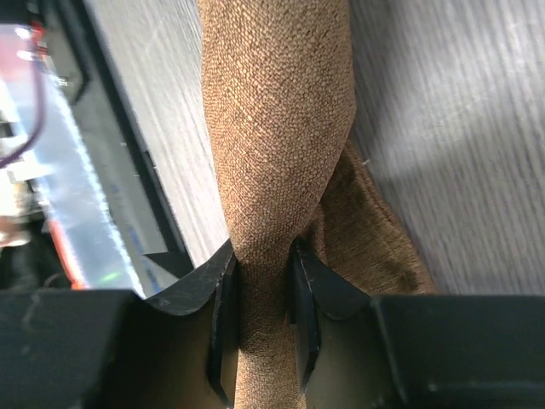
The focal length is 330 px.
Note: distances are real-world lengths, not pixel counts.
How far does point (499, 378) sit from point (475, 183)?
0.079 meters

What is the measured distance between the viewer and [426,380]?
29 millimetres

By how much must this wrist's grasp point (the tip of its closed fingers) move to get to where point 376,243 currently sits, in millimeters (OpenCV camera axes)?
(40, -4, -29)

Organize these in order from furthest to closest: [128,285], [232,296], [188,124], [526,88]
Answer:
[128,285] > [188,124] > [232,296] > [526,88]

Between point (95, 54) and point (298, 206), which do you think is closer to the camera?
point (298, 206)

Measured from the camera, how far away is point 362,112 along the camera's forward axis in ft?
0.372

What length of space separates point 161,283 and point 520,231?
294mm

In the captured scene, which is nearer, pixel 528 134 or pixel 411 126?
pixel 528 134

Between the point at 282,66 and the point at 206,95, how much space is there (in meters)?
0.028

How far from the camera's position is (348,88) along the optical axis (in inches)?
3.70

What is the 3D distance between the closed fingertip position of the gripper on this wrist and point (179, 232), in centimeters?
14.5

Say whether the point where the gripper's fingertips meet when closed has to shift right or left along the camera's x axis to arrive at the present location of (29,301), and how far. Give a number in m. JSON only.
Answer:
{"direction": "left", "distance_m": 0.022}

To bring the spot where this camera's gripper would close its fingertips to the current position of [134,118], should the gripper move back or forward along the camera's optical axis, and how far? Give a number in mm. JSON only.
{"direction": "forward", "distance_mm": 116}

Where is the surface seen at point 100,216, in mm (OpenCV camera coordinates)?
(-208, 14, 399)

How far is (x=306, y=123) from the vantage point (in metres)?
0.091

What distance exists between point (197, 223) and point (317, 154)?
0.151 m

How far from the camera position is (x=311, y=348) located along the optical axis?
0.077 metres

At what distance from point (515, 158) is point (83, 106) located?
351mm

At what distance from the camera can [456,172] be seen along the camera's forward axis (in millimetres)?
98

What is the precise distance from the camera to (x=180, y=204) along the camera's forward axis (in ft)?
0.786

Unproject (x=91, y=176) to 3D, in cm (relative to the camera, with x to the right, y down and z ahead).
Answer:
(-20.6, -3.1, 37.4)

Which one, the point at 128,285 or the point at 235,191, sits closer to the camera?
the point at 235,191

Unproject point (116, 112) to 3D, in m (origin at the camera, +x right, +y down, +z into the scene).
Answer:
(-0.129, -0.075, 0.271)

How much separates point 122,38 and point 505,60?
22.8cm

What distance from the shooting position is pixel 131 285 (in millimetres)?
398

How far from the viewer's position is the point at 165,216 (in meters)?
0.283

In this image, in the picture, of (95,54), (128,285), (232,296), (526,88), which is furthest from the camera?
(128,285)
